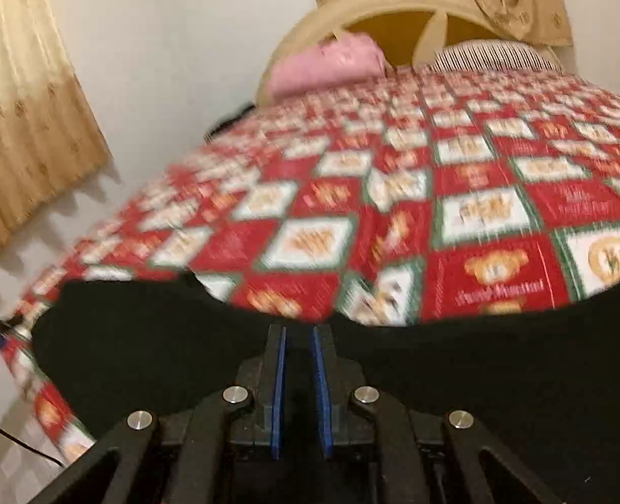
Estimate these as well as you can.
Question: Does the camera see the striped pillow near (490, 55) from a shorter distance than pixel (387, 178)?
(a) No (b) Yes
Answer: a

Question: How far into the scene is pixel (310, 286), counting from the camera?
(a) 476 mm (b) 250 mm
Answer: b

Question: please estimate depth for pixel (241, 302)
(a) 399 mm (b) 624 mm (c) 256 mm
Answer: c

Question: Please determine how far apart pixel (304, 61) and the striped pillow near (490, 55) are.
(a) 295 mm (b) 1580 mm (c) 516 mm (d) 903 mm
Answer: d

Question: Guess how far the cream headboard near (394, 10) is from the lens.
(a) 1273 mm (b) 718 mm (c) 2255 mm
Answer: a

Question: Camera distance of the pink pillow near (328, 60)?
(a) 555 mm (b) 365 mm (c) 843 mm (d) 1282 mm
Answer: d

